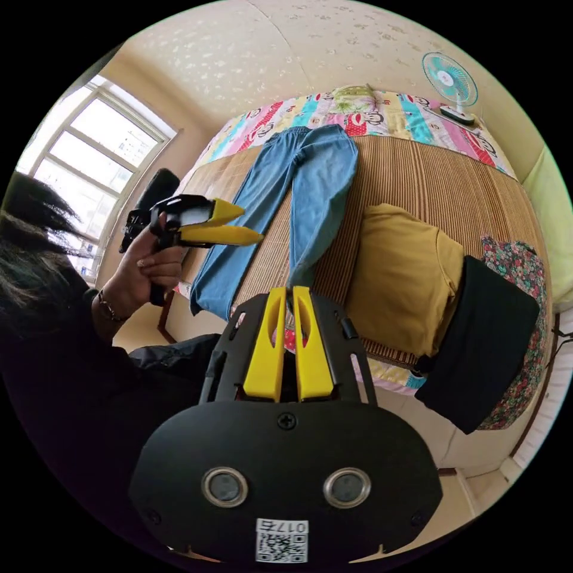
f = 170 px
Input: If I'm looking through this camera, how far away is the point at (299, 420) in cm?
Output: 4cm
Input: For the log: distance between the point at (232, 406) and the point at (364, 423) in cm?
Output: 4cm
Input: Work out how far the point at (327, 421) is from the point at (234, 413). [cm]
Output: 3cm
Input: For this image, determine the depth of the point at (234, 413). [cm]
Output: 4cm
Input: How far from the camera would you say the point at (202, 417) is in cm?
Output: 4cm
Input: Does the point at (354, 407) sit beyond the 2cm mark from the camera?
Output: Yes
Input: How far from the camera would you say the point at (364, 423) is in cm?
Output: 4cm
